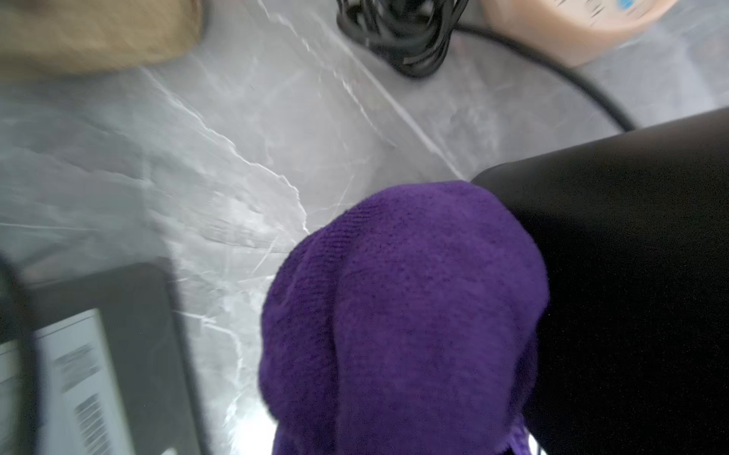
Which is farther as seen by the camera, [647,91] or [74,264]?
[647,91]

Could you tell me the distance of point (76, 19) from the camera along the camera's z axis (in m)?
0.132

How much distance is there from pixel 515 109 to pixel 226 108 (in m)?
0.203

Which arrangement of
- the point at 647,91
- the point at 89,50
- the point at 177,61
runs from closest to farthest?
1. the point at 89,50
2. the point at 177,61
3. the point at 647,91

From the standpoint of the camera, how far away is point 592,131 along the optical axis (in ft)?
0.622

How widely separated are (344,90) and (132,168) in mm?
151

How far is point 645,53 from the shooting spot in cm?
19.1

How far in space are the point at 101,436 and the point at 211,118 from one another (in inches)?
6.49

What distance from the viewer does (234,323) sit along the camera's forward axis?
0.178 meters

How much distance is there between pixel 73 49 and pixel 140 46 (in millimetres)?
31

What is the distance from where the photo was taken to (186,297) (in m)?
0.175

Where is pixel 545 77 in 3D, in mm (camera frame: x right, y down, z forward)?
(123, -97, 186)

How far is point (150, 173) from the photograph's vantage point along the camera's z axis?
0.561 ft

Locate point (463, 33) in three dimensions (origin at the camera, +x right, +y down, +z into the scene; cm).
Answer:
(6.2, -12.4, 18.1)

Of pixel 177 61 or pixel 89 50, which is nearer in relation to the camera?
pixel 89 50

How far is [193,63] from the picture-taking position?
17.0 centimetres

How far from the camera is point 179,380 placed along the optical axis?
0.162m

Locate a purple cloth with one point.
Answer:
(403, 314)
